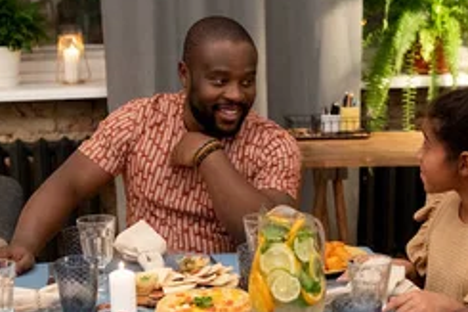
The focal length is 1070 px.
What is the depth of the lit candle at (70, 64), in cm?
431.6
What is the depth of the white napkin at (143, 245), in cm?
258.4
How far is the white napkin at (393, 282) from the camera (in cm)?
231.8
